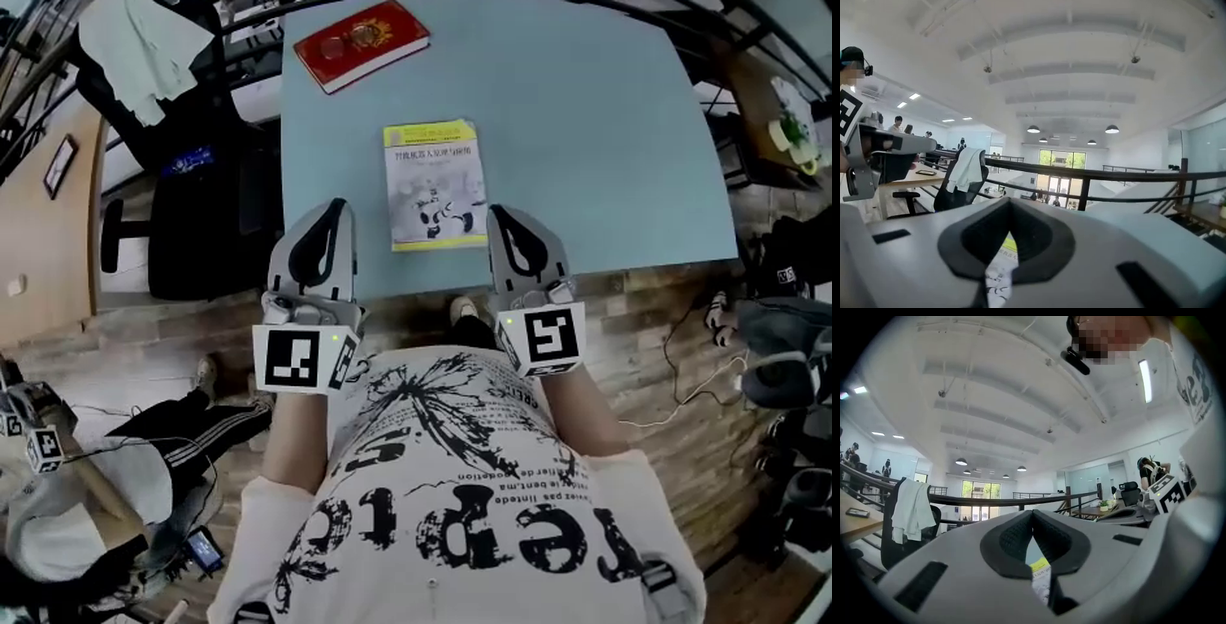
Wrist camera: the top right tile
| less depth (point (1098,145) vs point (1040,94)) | point (1040,94) |
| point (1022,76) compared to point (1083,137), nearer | point (1022,76) |
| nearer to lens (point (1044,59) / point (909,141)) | point (909,141) |
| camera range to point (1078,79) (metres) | 3.21 |
